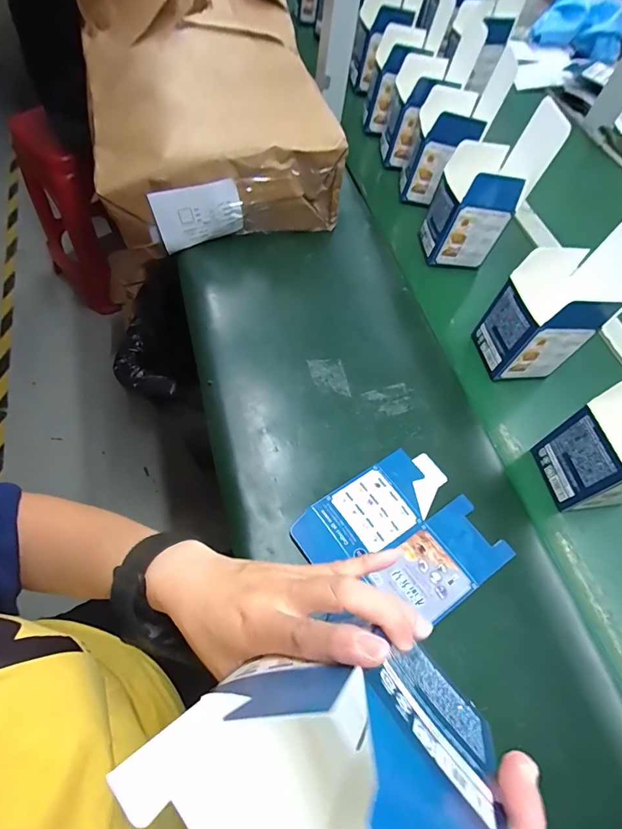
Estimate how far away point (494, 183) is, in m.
0.517
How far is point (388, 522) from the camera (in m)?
0.413
